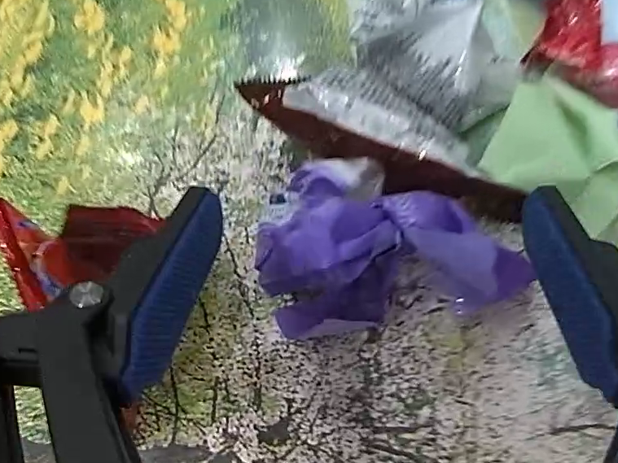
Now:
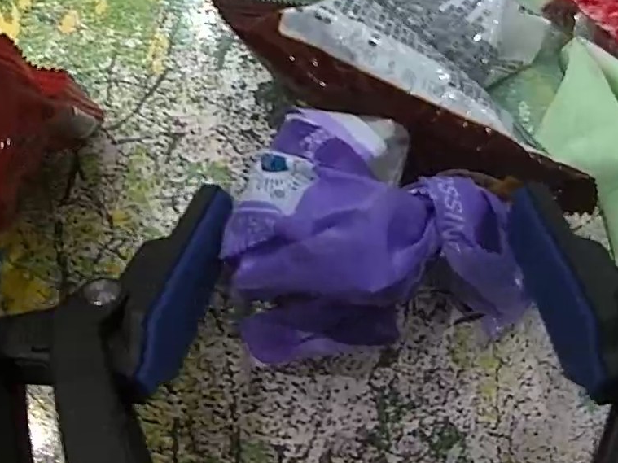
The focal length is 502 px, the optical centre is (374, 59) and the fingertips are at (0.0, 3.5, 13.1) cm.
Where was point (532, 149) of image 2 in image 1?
[475, 174]
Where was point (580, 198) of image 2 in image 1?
[512, 212]
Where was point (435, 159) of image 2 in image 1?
[403, 185]
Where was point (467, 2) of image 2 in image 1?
[441, 61]
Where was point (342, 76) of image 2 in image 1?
[330, 132]
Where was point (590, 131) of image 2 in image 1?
[531, 155]
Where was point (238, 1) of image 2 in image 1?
[253, 85]
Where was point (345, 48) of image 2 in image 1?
[329, 112]
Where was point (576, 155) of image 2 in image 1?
[519, 175]
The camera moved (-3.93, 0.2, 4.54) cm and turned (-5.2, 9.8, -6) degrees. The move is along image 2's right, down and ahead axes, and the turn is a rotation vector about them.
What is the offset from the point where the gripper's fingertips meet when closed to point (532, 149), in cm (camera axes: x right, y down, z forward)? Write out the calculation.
Same point in image 1: (475, 174)
Lens distortion: small
Without the rotation = (475, 174) rotated by (5.2, -9.8, 6) degrees = (377, 130)
Shift in x = 377 - 532 = -155 px
Pixels from centre = 377 - 374 = 3 px
Depth = (focal length * move right - pixels from centre * move ahead) / shift = (502 * (-3.93) - 3 * 4.54) / (-155) = (-1972.86 - 13.62) / (-155) = -1986.48 / (-155) = 12.8 cm
Right of the camera: about 4.2 cm
Down from the camera: about 2.4 cm
Offset = (right, down, depth) - fingertips = (4.2, 2.4, 12.8) - (0.0, 3.5, 13.1) = (4.2, -1.1, -0.3) cm
Between the fingers? maybe
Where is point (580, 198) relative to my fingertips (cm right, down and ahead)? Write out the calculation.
Same point in image 1: (512, 212)
Lens distortion: significant, but it mostly cancels in the depth
Without the rotation = (512, 212) rotated by (5.2, -9.8, 6) degrees = (408, 168)
Shift in x = 408 - 580 = -172 px
Pixels from centre = 408 - 374 = 34 px
Depth = (focal length * move right - pixels from centre * move ahead) / shift = (502 * (-3.93) - 34 * 4.54) / (-172) = (-1972.86 - 154.36) / (-172) = -2127.22 / (-172) = 12.4 cm
Right of the camera: about 5.5 cm
Down from the camera: about 3.7 cm
Offset = (right, down, depth) - fingertips = (5.5, 3.7, 12.4) - (0.0, 3.5, 13.1) = (5.5, 0.2, -0.7) cm
Between the fingers? no
